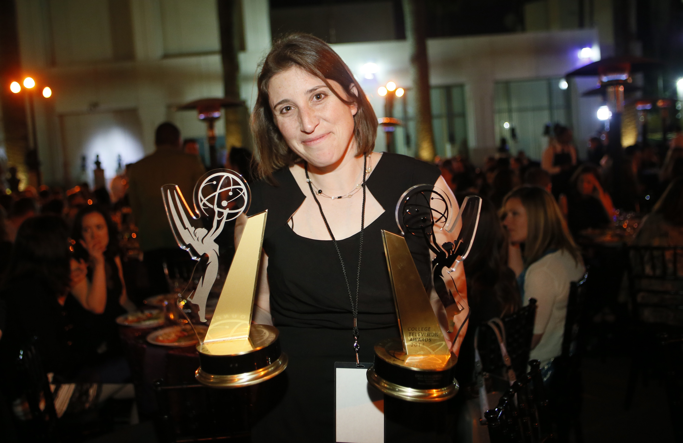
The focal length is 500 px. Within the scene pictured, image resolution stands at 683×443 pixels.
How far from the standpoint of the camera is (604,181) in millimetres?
7402

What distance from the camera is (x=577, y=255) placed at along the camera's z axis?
274 cm

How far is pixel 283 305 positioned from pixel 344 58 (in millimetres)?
14710

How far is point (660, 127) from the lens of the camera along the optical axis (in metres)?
17.1

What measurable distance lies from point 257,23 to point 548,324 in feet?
47.7

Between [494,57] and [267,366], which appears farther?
[494,57]

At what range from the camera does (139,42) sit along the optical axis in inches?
592

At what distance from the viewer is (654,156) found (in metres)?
9.48

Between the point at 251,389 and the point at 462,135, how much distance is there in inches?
580

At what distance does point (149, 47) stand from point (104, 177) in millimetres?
4932

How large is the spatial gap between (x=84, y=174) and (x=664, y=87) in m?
19.3

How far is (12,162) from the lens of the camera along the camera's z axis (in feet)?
46.1

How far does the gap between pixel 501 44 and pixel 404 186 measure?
1511cm

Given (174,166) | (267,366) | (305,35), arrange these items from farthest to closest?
1. (174,166)
2. (305,35)
3. (267,366)

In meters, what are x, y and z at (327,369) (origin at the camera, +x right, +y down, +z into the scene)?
(-0.04, 0.38, 1.29)

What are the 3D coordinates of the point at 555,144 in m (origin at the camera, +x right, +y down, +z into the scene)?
(3.10, -1.11, 7.26)

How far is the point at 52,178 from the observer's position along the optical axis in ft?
50.8

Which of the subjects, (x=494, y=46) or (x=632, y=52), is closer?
(x=632, y=52)

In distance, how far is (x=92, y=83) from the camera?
599 inches

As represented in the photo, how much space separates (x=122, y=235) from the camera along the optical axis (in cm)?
579

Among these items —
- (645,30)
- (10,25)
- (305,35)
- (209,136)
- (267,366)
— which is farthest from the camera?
(645,30)

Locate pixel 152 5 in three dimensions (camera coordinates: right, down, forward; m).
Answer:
(-5.71, -6.51, 15.12)

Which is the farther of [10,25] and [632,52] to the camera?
[10,25]
